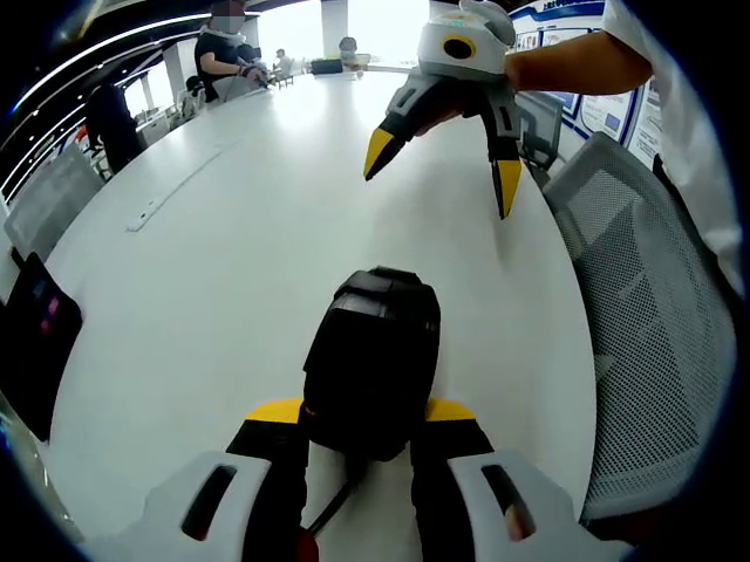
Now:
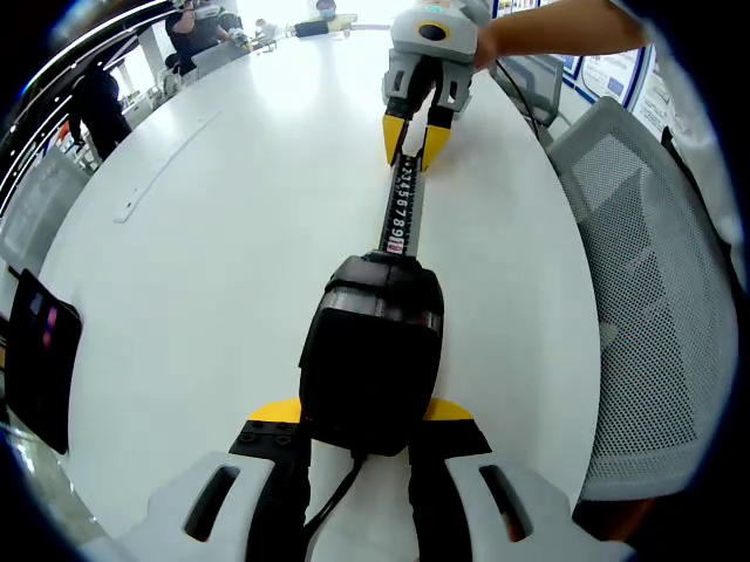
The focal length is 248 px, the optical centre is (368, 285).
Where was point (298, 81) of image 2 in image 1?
[311, 116]
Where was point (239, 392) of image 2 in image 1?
[240, 396]
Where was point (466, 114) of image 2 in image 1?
[467, 150]
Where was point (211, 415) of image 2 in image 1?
[209, 416]
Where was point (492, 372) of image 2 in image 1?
[490, 385]
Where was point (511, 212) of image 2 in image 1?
[507, 239]
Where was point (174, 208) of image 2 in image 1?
[189, 224]
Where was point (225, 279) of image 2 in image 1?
[236, 290]
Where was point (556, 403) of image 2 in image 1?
[555, 416]
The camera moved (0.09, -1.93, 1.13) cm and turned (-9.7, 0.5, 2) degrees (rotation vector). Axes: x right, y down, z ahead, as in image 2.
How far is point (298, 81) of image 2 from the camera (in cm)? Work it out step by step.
In image 1: (311, 116)
Lens distortion: too large to triangulate
Depth ≈ 38.9 cm
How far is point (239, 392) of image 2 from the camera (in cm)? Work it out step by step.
In image 1: (240, 396)
Lens distortion: too large to triangulate
Depth ≈ 14.4 cm
